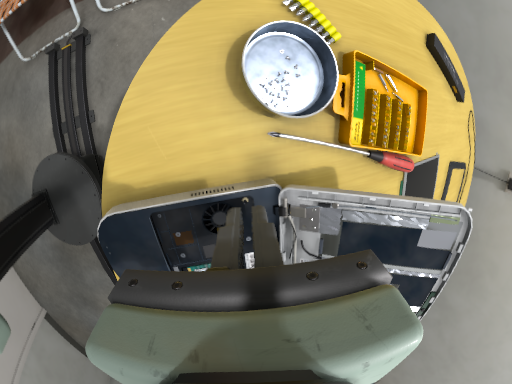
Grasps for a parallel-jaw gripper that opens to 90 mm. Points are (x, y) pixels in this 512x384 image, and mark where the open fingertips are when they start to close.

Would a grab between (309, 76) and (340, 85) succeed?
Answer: Yes

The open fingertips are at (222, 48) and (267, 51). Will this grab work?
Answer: Yes

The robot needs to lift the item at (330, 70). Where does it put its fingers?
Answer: [[302, 98], [314, 122]]

